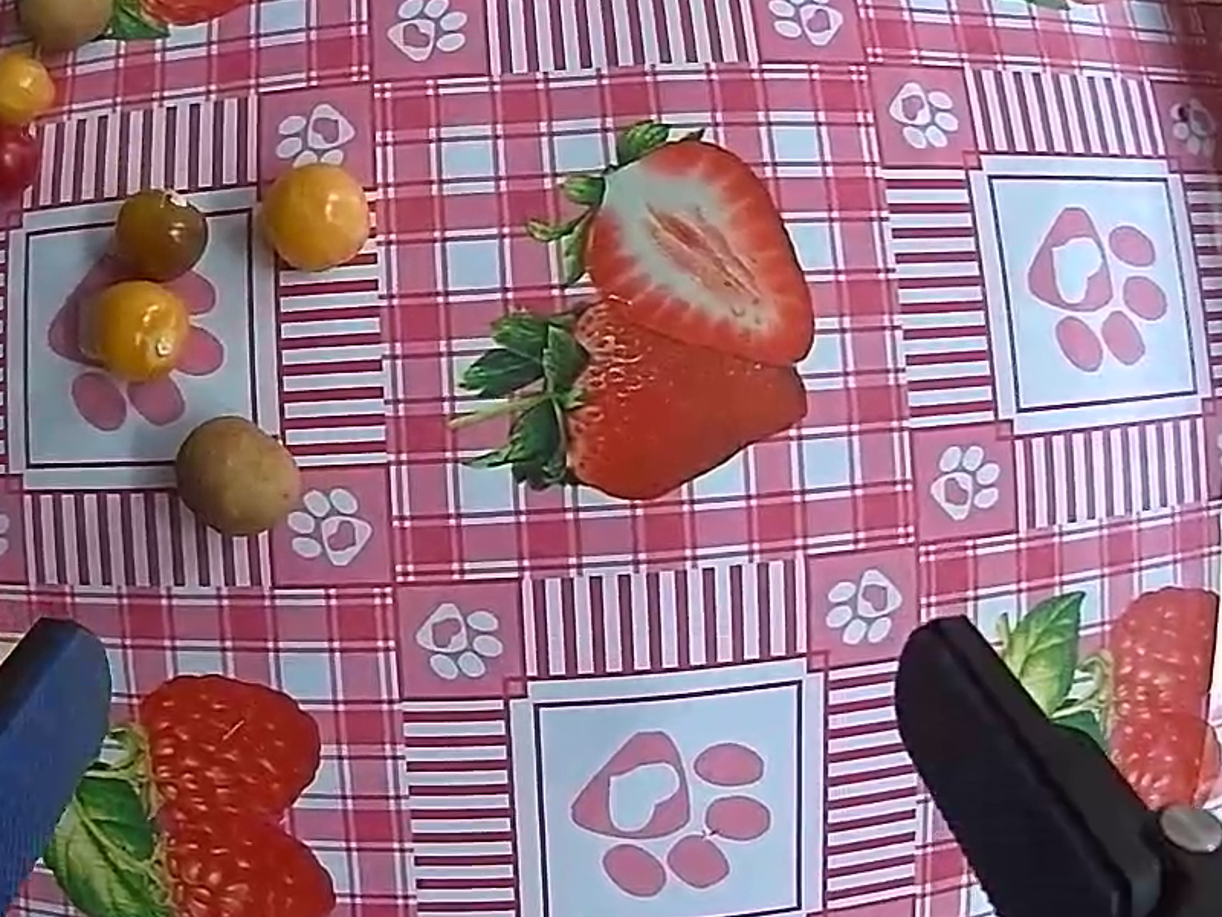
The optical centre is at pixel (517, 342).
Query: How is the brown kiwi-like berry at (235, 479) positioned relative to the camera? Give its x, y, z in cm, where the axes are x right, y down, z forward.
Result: [-5.7, 2.6, 19.8]
